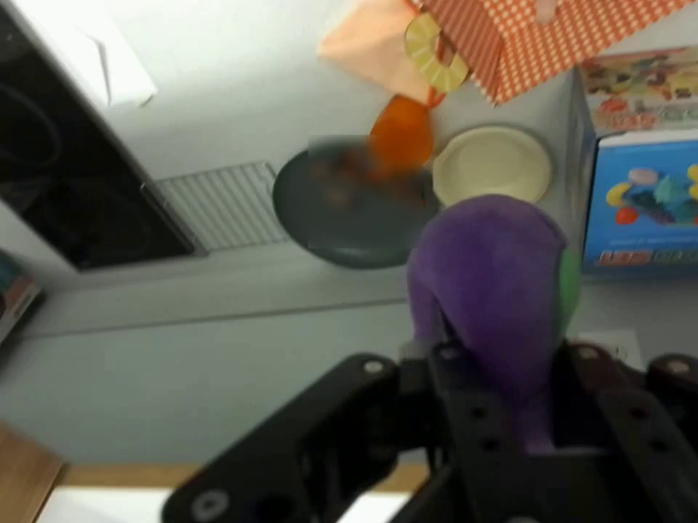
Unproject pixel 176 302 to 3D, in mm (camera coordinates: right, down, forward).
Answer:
(-325, 78, 1034)

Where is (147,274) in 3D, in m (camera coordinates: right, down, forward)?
(-0.394, 0.026, 1.081)

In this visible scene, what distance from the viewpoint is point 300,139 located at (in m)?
0.771

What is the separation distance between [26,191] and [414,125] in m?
0.702

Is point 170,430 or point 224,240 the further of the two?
point 224,240

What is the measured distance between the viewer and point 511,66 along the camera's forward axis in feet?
1.860

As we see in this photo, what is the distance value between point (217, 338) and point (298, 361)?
0.176 meters

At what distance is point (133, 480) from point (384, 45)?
498 millimetres

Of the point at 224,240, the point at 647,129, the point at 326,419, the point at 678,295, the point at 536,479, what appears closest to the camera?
the point at 536,479

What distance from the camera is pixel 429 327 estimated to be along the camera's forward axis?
14.8cm

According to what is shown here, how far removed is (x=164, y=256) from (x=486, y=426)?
0.996 metres

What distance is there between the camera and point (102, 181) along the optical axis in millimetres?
899

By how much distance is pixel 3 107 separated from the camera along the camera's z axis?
81.8 centimetres

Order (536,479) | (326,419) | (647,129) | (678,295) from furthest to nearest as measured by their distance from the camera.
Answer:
(678,295), (647,129), (326,419), (536,479)

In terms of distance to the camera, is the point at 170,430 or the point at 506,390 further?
the point at 170,430

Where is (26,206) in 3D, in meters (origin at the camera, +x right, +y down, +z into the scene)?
(-0.564, -0.097, 0.980)

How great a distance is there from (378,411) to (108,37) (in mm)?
740

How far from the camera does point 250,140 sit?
2.587 feet

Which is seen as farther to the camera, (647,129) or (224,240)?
(224,240)

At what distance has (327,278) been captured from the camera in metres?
0.937

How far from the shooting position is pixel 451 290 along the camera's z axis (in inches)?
5.47

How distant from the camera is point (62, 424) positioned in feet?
3.072

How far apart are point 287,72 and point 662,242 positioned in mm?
496
